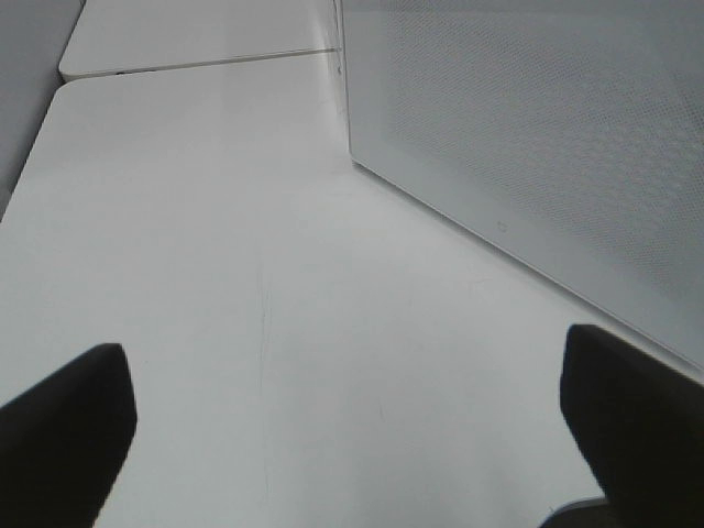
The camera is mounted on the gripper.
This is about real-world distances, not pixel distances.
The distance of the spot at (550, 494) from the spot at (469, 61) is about 275 millimeters.
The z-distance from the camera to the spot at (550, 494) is 328 millimeters.
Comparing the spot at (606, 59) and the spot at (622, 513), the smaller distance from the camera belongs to the spot at (622, 513).
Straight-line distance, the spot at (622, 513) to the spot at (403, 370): 290 millimeters.
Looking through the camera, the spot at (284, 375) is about 393 millimeters away.
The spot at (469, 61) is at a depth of 359 millimeters.
